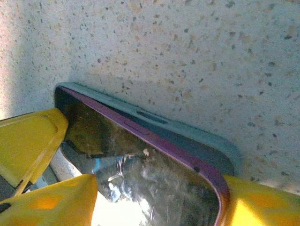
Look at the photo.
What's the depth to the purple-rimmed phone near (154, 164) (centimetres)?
That's 9.8 cm.
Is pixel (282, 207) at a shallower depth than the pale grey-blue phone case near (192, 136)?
Yes
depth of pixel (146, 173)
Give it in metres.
The camera is 0.105 m from pixel (146, 173).
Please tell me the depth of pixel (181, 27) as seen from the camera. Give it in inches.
3.6 in or so.
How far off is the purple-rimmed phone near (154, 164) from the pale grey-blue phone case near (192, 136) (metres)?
0.025 m
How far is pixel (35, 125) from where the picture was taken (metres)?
0.112 m from the camera.
